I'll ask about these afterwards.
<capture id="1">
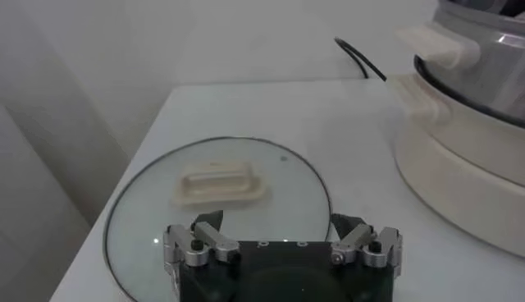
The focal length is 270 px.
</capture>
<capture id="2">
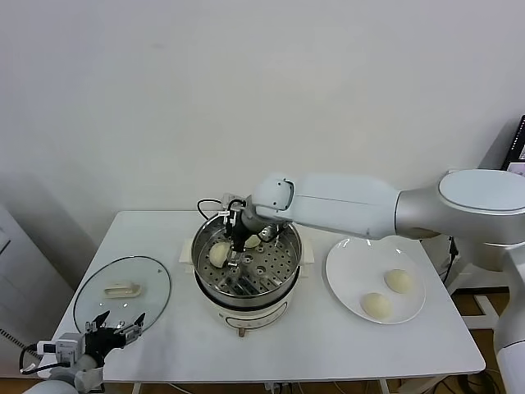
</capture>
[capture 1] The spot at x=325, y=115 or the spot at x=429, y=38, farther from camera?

the spot at x=325, y=115

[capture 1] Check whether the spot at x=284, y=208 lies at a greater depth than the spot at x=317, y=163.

nope

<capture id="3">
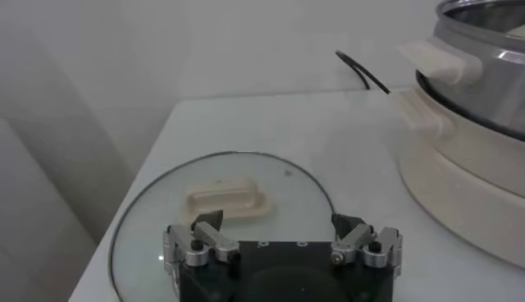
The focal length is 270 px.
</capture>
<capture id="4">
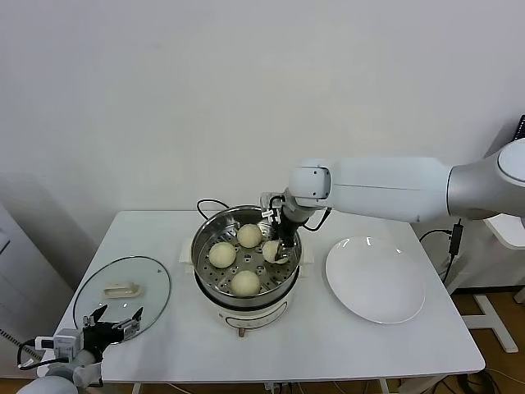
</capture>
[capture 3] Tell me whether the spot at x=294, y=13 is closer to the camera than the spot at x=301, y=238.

nope

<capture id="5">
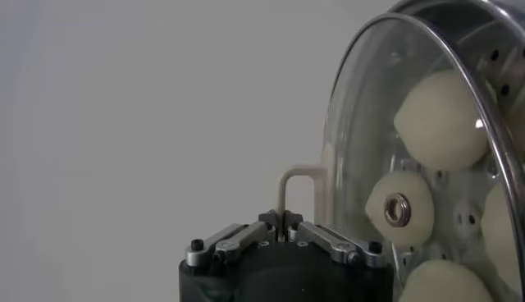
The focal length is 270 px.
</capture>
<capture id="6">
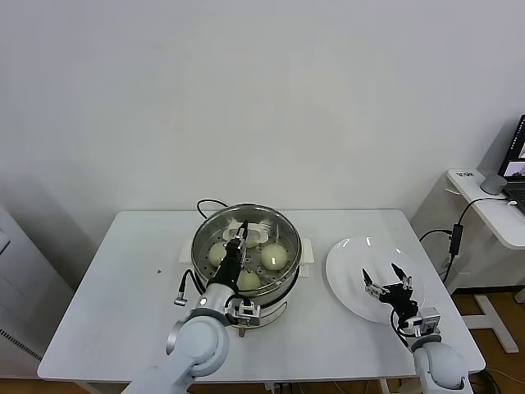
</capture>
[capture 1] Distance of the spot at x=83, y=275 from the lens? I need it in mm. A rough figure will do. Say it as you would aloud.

two hundred eighty-four millimetres

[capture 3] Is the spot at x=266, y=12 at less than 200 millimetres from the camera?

nope

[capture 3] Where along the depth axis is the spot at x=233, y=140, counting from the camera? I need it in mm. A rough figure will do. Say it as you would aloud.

four hundred ninety-four millimetres

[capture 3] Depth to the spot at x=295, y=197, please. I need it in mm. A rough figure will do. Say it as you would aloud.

three hundred sixty-eight millimetres

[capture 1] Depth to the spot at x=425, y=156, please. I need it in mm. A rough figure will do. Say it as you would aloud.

three hundred fifteen millimetres

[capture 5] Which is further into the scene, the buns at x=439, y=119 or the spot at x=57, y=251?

the spot at x=57, y=251

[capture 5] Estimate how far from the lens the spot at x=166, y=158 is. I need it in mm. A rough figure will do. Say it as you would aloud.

five hundred thirty-four millimetres

